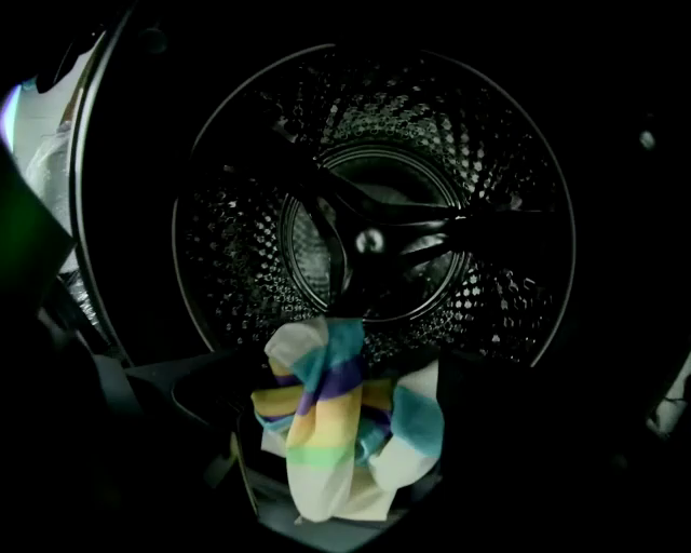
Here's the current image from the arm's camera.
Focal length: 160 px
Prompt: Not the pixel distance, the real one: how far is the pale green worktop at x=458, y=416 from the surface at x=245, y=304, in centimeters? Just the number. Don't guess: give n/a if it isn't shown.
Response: n/a

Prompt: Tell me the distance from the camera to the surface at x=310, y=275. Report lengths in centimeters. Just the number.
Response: 49.9

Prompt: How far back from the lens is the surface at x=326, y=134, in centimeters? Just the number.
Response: 28.8

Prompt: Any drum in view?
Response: Yep.

